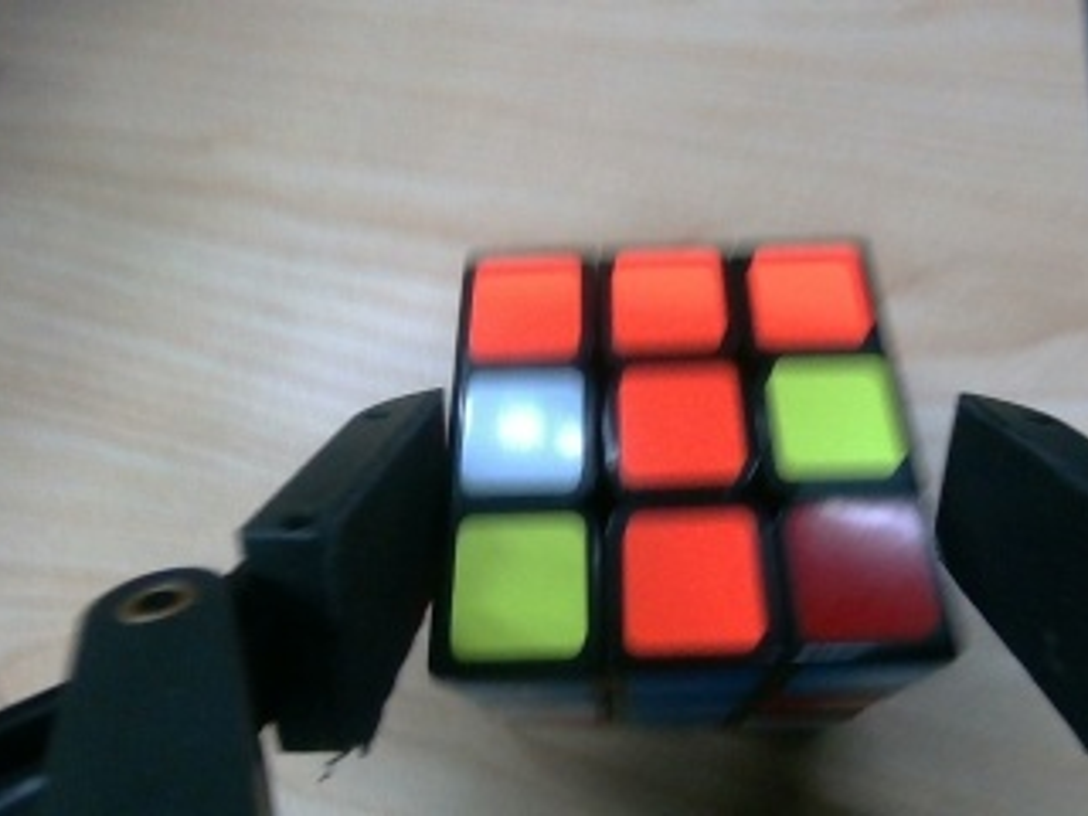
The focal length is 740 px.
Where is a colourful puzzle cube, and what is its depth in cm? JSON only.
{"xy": [688, 576], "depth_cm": 7.4}
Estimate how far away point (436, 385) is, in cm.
15.9
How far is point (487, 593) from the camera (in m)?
0.08
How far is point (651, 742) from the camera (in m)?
0.12
